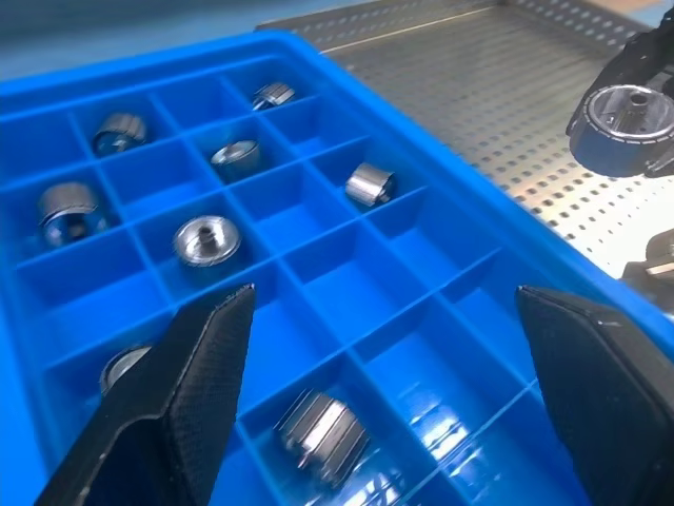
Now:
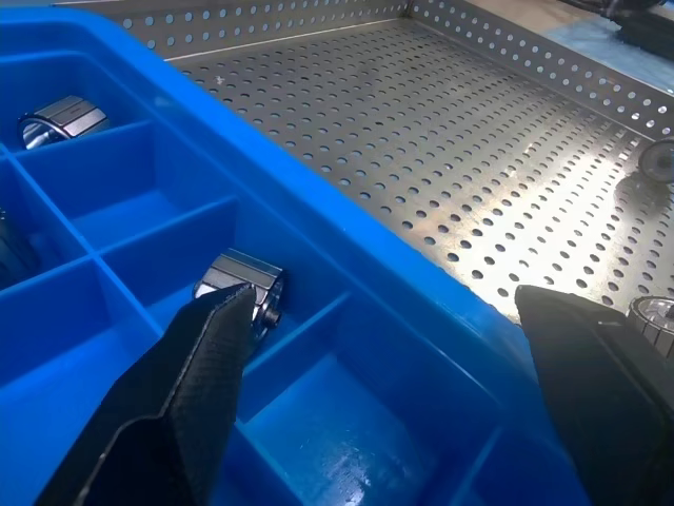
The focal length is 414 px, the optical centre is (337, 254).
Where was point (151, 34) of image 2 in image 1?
[308, 36]
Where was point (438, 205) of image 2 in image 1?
[500, 154]
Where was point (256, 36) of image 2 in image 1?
[377, 31]
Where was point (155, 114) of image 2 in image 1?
[321, 91]
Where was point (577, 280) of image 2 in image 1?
[599, 210]
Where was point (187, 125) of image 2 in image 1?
[342, 97]
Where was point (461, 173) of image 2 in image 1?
[523, 134]
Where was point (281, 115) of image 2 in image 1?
[392, 91]
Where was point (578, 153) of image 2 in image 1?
hidden
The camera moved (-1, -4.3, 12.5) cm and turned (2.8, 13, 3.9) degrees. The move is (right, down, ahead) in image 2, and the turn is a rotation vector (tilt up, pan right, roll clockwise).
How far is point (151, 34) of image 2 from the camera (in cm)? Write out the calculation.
In image 1: (308, 36)
Lens distortion: small
Corrected for the turn = (308, 36) rotated by (-2.8, -13, -3.9) degrees = (198, 58)
Parallax in x = 198 − 151 = 47 px
Pixels from centre = 198 − 337 = -139 px
Depth = (focal length × move right − pixels from centre × move ahead) ÷ parallax = (414 × (-1) − (-139) × 12.5) ÷ 47 = (-414 − (-1737.5)) ÷ 47 = 1323.5 ÷ 47 = 28.2 cm
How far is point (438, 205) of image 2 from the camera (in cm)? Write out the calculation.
In image 1: (500, 154)
Lens distortion: small
Corrected for the turn = (500, 154) rotated by (-2.8, -13, -3.9) degrees = (392, 173)
Parallax in x = 392 − 438 = -46 px
Pixels from centre = 392 − 337 = 55 px
Depth = (focal length × move right − pixels from centre × move ahead) ÷ parallax = (414 × (-1) − 55 × 12.5) ÷ (-46) = (-414 − 687.5) ÷ (-46) = -1101.5 ÷ (-46) = 23.9 cm
